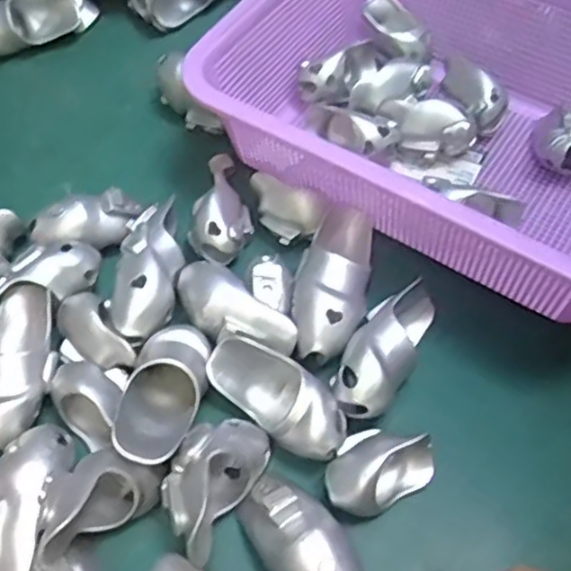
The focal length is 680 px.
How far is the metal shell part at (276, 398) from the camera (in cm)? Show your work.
Opposite edges: (215, 345), (340, 446)
Physical size ≈ 8.4 cm
Apparent size = √((340 - 215)² + (446 - 345)²) = 161 px
Depth = focal length × physical size / apparent size = 680 × 8.4 / 161 = 35.5 cm
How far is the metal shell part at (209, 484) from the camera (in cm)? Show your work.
Opposite edges: (261, 430), (184, 555)
Physical size ≈ 6.9 cm
Apparent size = √((261 - 184)² + (555 - 430)²) = 147 px
Depth = focal length × physical size / apparent size = 680 × 6.9 / 147 = 31.9 cm
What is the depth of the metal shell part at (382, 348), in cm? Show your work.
Opposite edges: (424, 288), (344, 413)
Physical size ≈ 8.1 cm
Apparent size = √((424 - 344)² + (413 - 288)²) = 148 px
Depth = focal length × physical size / apparent size = 680 × 8.1 / 148 = 37.2 cm
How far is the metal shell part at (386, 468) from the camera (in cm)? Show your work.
Opposite edges: (324, 474), (434, 474)
Physical size ≈ 5.5 cm
Apparent size = 434 - 324 = 110 px
Depth = focal length × physical size / apparent size = 680 × 5.5 / 110 = 34.0 cm
